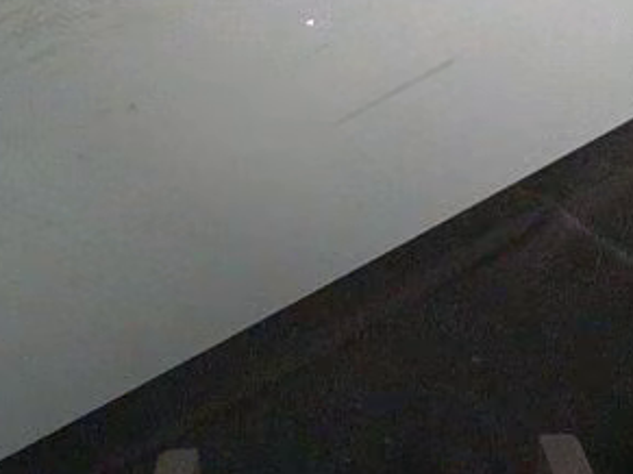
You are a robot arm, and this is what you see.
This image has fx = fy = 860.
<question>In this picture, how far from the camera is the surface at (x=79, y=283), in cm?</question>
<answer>72.9 cm.</answer>
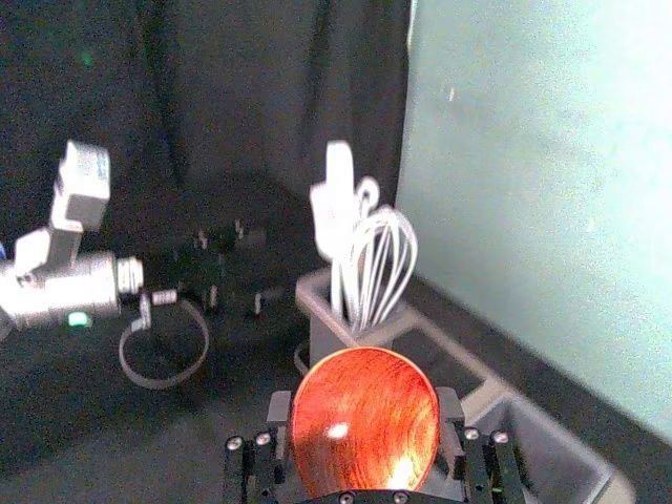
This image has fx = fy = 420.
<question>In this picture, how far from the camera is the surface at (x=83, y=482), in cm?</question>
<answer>34.8 cm.</answer>
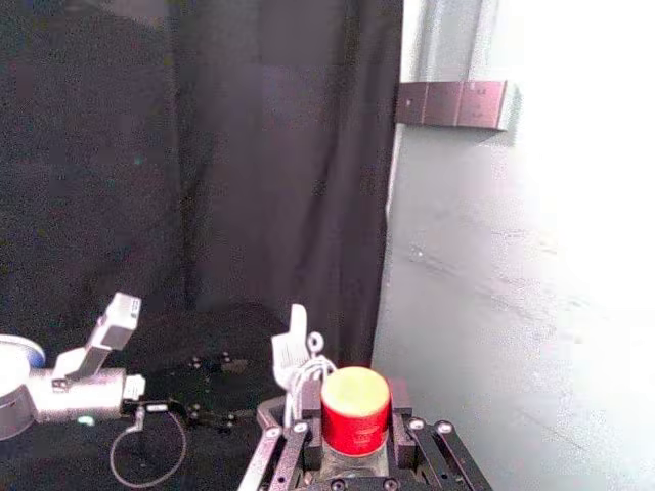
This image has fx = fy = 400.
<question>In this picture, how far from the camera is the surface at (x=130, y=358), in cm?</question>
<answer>75.0 cm.</answer>
